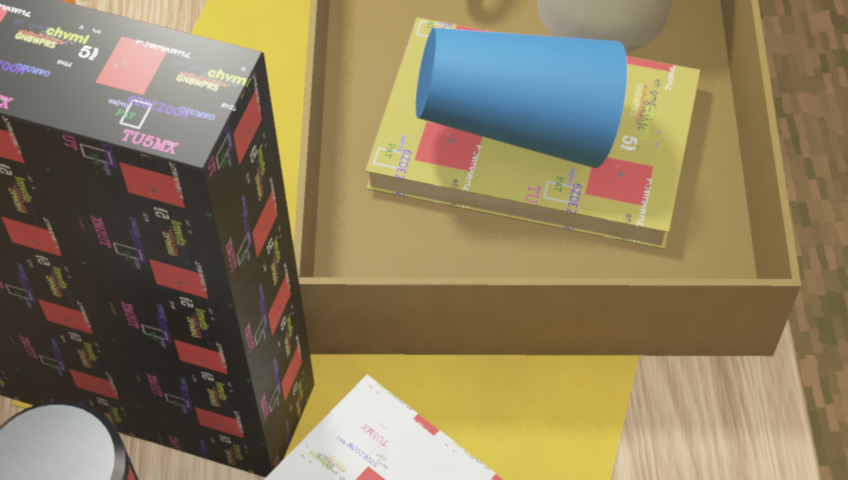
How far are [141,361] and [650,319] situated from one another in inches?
10.50

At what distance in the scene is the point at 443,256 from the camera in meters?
0.851

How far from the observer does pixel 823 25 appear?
5.853 feet

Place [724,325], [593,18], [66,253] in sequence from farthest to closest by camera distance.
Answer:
1. [593,18]
2. [724,325]
3. [66,253]

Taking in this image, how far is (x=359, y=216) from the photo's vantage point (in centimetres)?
86.6

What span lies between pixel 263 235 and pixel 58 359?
6.37 inches

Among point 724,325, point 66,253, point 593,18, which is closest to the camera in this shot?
point 66,253

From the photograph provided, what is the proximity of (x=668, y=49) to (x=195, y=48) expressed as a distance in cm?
43.5

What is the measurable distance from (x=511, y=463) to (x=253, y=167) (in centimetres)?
26.2

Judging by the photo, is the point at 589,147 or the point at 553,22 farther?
the point at 553,22

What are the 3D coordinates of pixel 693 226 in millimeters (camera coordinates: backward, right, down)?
(-860, 156, -8)

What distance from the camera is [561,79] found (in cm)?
80.3

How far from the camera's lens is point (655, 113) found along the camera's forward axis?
2.894ft

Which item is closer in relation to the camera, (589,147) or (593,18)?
(589,147)

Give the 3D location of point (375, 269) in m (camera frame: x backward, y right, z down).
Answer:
(-0.846, -0.028, 0.017)

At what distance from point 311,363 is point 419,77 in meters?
0.177

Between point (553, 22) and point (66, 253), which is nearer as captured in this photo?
point (66, 253)

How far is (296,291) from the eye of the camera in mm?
719

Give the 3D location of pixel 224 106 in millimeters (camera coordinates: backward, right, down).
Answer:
(-560, -75, -50)

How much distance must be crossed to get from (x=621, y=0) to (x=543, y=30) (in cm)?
6.9

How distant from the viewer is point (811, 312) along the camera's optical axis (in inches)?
61.73

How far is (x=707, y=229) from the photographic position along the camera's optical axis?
85.9cm

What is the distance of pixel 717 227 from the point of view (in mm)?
860
